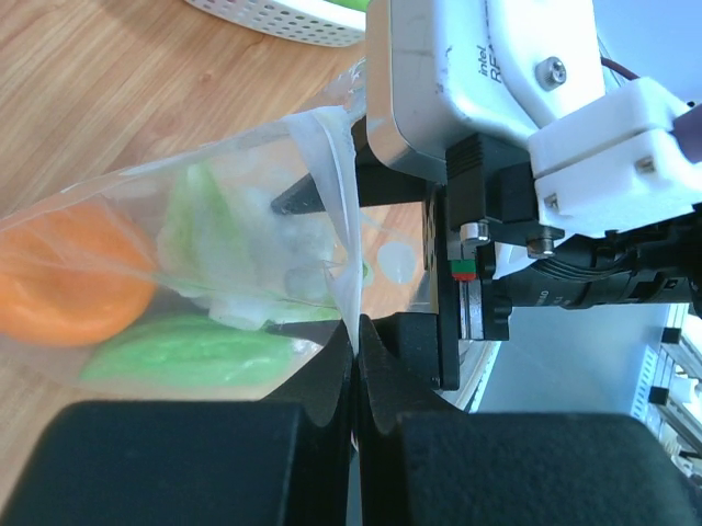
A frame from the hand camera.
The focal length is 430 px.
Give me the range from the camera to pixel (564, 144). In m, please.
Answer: Approx. 0.087 m
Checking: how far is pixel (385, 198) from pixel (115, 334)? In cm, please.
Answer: Approx. 18.4 cm
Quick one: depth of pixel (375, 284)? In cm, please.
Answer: Approx. 40.0 cm
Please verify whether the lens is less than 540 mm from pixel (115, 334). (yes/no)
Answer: Yes
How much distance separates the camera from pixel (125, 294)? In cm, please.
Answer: Approx. 25.3 cm
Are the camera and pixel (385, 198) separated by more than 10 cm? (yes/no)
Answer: Yes
